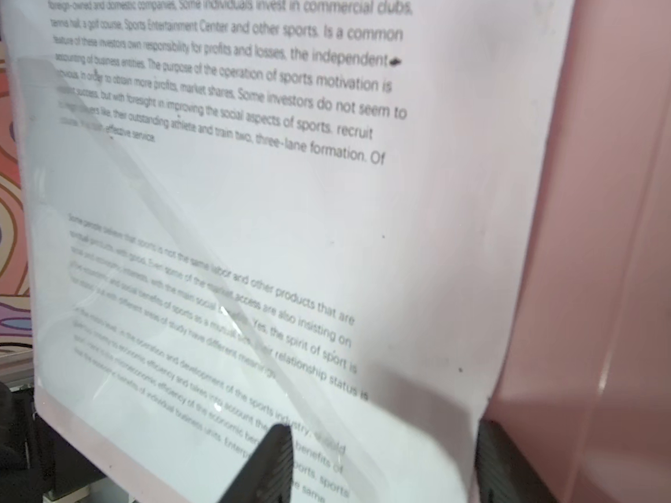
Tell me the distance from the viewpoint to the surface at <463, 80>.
7.7 centimeters
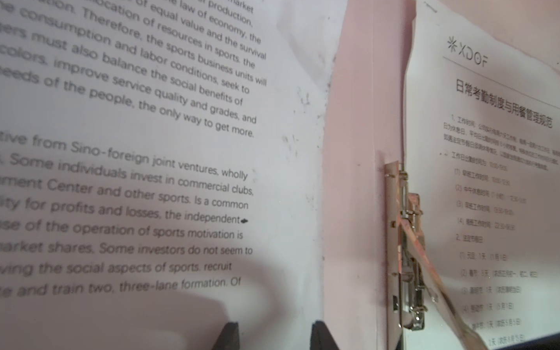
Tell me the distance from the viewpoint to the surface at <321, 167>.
12.8 centimeters
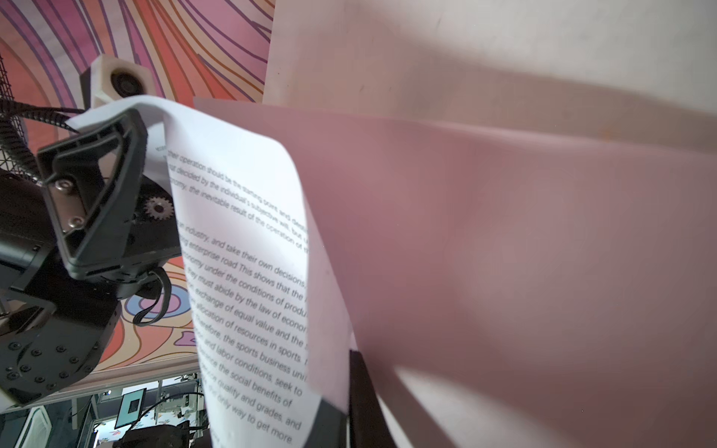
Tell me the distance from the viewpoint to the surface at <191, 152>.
9.4 centimeters
